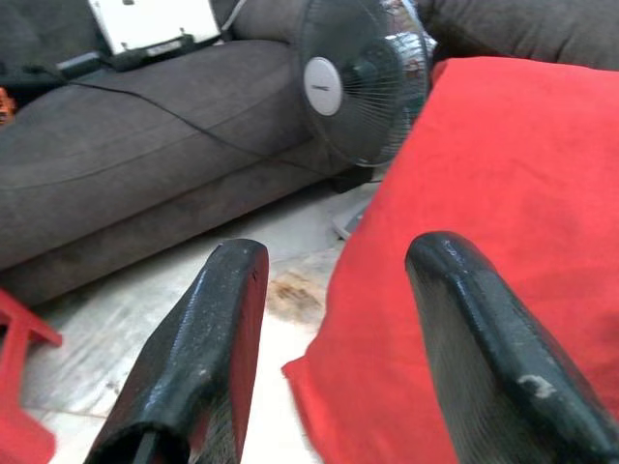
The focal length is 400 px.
Measure how much further back point (359,334) is relative to point (541,39). Answer in mm.
Answer: 107
Find the depth of point (97,32). Answer in mm.
Answer: 1048
Compute the depth of point (436,87) in camera coordinates. Answer in mm.
Answer: 475
Quick one: point (553,276) nearer the lens than point (69,21)? (yes/no)
Answer: Yes
From where this photo was taken, how far away is point (325,165) (mm)?
Answer: 1026
